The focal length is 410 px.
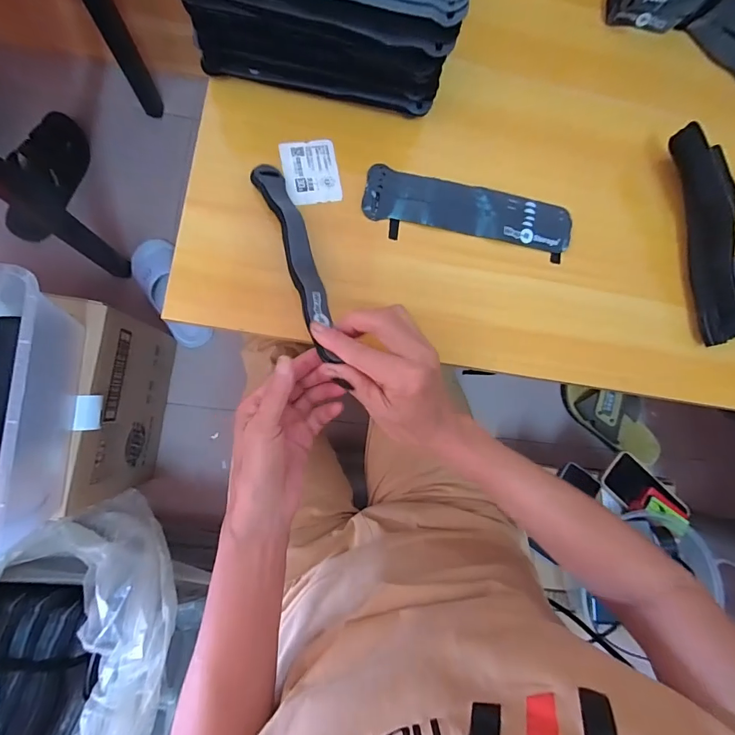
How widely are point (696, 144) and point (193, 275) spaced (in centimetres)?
47.0

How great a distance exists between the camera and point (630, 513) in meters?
0.706

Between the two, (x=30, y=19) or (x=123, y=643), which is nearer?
(x=123, y=643)

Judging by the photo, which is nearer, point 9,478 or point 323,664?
point 323,664

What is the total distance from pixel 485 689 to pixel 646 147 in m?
0.502

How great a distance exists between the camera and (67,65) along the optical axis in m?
0.849

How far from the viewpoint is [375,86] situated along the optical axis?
14.33 inches

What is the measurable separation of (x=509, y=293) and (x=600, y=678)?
0.286 m

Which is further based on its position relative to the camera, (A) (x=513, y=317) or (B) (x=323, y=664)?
(A) (x=513, y=317)

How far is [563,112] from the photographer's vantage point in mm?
426

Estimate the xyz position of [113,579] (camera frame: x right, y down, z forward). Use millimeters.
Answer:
(-318, 265, 513)

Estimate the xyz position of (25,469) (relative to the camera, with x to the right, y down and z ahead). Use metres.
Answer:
(-0.342, 0.102, 0.409)

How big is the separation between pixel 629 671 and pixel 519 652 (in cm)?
6.2

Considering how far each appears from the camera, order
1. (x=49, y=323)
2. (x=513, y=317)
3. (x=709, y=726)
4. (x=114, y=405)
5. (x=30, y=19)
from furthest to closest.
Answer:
(x=30, y=19)
(x=114, y=405)
(x=49, y=323)
(x=513, y=317)
(x=709, y=726)

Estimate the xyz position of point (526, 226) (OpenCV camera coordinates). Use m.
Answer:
(0.152, -0.135, 0.391)

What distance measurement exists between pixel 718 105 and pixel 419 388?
1.601ft

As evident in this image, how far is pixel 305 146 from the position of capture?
0.373 m

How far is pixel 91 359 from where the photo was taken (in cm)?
53.7

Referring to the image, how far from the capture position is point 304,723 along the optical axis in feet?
0.821

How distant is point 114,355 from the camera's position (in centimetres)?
57.6

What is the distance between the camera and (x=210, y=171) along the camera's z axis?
358 millimetres

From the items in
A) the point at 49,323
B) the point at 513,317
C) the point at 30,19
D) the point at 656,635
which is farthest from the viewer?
the point at 30,19

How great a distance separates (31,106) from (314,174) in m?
0.893
